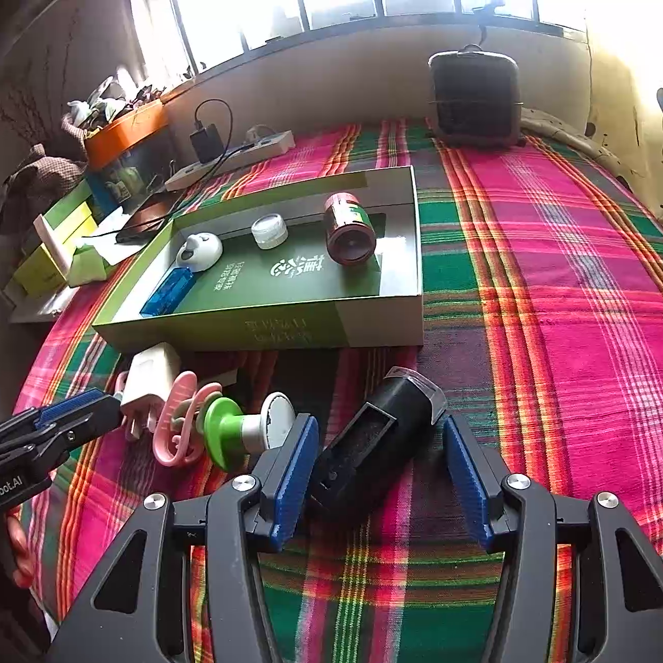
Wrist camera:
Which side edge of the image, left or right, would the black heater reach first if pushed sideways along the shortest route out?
right

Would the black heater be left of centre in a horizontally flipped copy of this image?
yes

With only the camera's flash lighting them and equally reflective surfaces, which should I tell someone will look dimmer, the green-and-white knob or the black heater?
the black heater

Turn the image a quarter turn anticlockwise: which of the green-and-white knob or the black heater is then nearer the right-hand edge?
the green-and-white knob

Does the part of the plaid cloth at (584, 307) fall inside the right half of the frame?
yes

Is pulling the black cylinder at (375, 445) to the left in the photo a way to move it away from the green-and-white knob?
no

